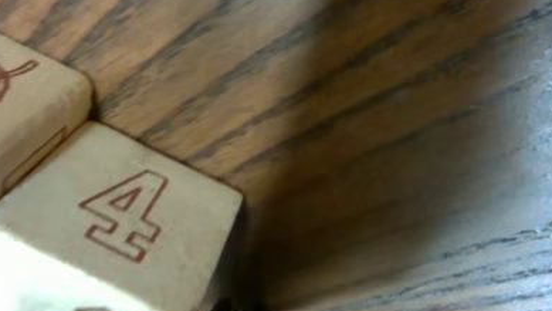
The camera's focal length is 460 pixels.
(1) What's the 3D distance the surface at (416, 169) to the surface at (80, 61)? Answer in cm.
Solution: 6 cm
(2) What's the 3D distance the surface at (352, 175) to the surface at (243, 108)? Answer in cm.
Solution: 2 cm
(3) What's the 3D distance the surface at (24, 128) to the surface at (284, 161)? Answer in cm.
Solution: 4 cm
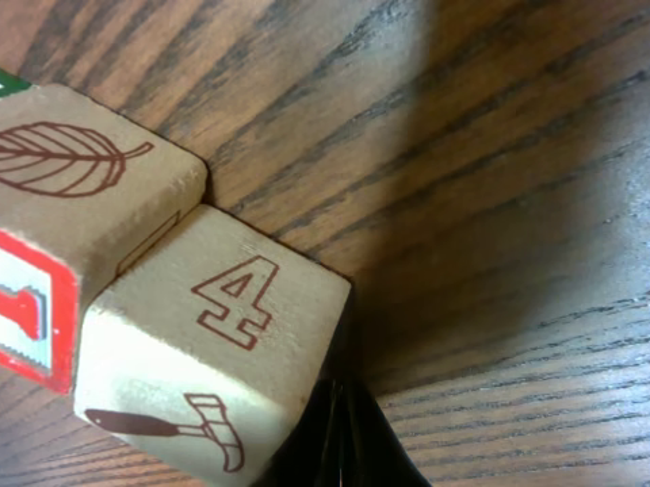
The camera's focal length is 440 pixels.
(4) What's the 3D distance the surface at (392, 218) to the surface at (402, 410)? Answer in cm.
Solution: 5 cm
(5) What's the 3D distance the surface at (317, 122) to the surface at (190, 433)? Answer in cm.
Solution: 5 cm
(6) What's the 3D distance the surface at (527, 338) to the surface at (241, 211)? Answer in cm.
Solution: 6 cm
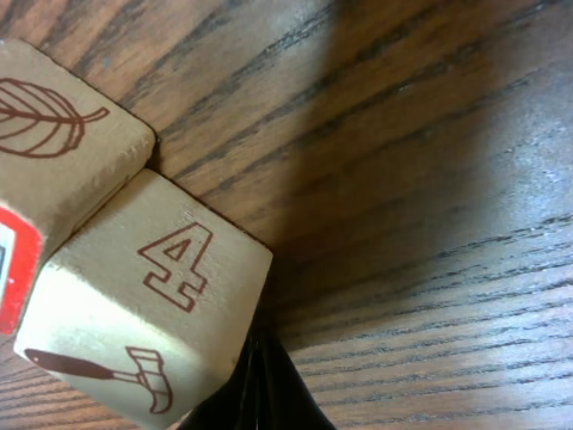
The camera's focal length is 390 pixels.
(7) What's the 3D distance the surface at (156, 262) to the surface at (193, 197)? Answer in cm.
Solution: 2 cm
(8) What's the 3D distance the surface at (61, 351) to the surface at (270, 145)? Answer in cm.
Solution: 5 cm
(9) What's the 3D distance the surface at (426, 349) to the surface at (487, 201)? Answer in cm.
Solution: 4 cm
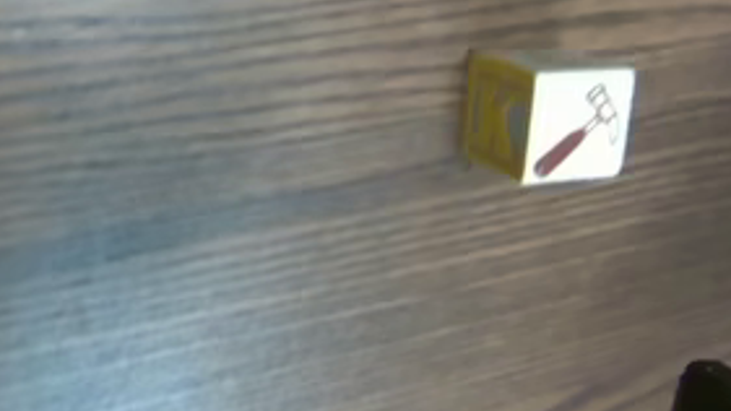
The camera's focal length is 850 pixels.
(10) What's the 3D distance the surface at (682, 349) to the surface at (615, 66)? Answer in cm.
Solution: 13 cm
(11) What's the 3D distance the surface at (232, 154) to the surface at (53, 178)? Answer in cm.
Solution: 5 cm
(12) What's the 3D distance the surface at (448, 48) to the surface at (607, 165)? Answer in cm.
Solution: 5 cm
